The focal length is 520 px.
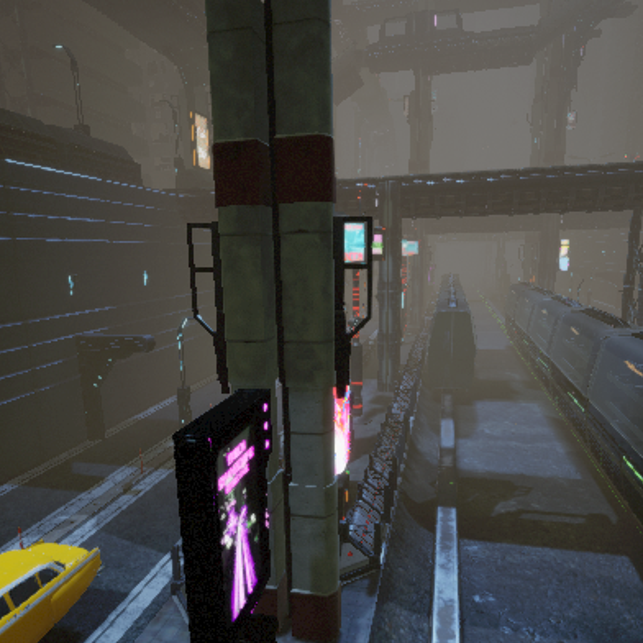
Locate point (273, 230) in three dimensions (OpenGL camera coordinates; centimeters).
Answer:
(-95, 171, -1040)

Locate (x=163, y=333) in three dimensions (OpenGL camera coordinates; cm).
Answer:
(-928, -86, -3058)

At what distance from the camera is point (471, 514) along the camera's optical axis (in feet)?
60.6

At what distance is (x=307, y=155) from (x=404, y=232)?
51.1m

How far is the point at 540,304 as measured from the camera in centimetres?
3677

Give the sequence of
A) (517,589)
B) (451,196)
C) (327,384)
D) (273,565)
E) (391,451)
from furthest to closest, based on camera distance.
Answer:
(451,196) → (391,451) → (517,589) → (273,565) → (327,384)

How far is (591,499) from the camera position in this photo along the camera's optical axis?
19.5 m

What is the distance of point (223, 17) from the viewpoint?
31.4 feet

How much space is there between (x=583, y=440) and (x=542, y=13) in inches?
2691

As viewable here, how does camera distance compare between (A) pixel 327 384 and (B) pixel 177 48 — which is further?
(B) pixel 177 48

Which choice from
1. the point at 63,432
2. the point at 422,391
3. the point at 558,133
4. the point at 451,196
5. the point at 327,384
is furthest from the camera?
the point at 558,133

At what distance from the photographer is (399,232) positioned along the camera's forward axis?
32.6m

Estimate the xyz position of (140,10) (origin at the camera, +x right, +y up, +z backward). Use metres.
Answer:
(-11.28, 19.00, -34.42)

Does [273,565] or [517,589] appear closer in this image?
[273,565]

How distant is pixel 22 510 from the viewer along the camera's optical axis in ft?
55.7

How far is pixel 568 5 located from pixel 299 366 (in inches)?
2471

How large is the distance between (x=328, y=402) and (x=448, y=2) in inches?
3214

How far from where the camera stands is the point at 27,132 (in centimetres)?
2190

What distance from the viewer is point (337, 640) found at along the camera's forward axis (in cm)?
1079

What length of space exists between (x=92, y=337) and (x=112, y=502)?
8.28 metres

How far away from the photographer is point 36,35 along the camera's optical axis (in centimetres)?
3724

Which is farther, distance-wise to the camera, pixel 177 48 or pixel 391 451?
pixel 177 48

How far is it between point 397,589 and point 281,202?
10409mm
